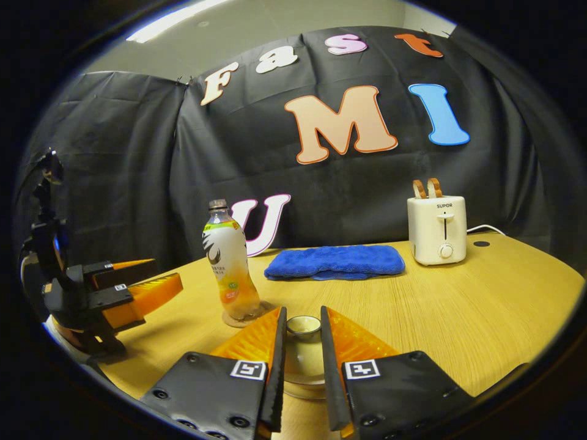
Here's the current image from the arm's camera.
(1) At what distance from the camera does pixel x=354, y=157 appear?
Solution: about 61.9 centimetres
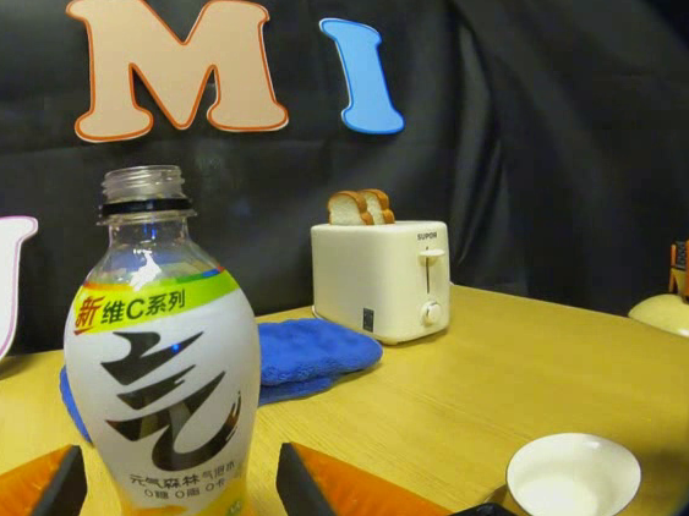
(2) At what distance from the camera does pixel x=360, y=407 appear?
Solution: about 32.8 centimetres
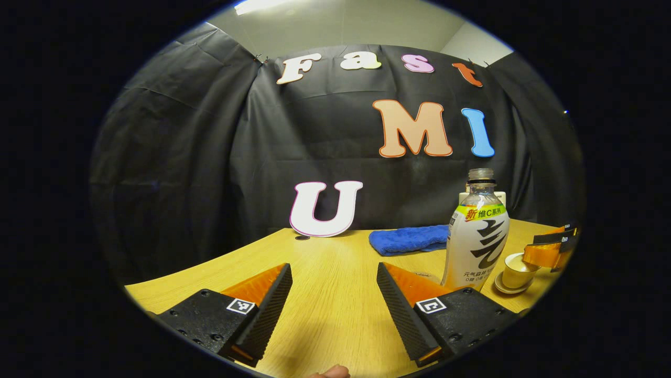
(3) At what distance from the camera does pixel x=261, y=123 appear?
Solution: about 70.4 centimetres
